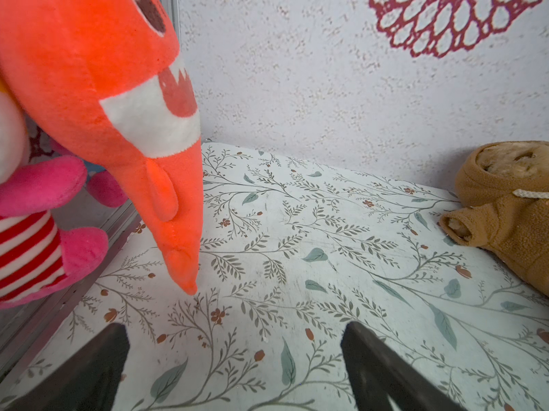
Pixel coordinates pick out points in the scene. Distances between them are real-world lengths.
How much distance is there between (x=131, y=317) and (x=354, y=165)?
0.406 m

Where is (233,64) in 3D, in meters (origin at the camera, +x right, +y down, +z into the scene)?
(-0.069, -0.213, 0.363)

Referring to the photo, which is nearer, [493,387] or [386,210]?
[493,387]

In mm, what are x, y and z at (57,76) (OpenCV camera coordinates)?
(-88, -49, 81)

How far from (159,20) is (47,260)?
15.5cm

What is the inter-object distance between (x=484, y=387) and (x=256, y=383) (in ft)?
0.597

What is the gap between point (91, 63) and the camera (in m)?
0.085

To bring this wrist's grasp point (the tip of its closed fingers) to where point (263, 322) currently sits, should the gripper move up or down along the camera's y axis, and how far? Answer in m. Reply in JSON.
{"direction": "down", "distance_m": 0.049}

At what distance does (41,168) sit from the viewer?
0.378 feet

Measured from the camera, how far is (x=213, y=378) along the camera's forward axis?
0.563 feet

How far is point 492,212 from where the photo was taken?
31.5cm

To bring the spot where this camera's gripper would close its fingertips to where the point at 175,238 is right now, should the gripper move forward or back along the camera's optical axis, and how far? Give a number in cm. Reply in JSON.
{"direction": "forward", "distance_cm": 6.9}

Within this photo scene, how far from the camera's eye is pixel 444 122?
1.288 feet

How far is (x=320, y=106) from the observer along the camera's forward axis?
15.39 inches

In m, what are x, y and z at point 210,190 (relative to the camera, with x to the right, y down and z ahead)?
(-0.096, -0.020, 0.326)

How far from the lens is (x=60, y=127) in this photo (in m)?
0.092

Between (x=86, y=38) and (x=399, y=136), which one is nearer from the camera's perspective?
(x=86, y=38)

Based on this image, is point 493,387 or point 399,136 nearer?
point 493,387

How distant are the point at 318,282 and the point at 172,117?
0.667ft

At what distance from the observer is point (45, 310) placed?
177 mm

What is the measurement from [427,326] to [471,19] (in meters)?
0.343

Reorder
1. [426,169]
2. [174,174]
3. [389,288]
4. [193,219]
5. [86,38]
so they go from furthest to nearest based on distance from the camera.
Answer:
[426,169], [389,288], [193,219], [174,174], [86,38]

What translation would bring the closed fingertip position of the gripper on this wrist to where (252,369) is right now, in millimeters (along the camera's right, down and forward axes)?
(-4, 72, 87)

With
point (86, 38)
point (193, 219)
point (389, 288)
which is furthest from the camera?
point (389, 288)

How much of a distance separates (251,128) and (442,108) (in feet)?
0.959

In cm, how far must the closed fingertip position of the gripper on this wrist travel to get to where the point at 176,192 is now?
9.9

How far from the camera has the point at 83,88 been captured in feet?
0.284
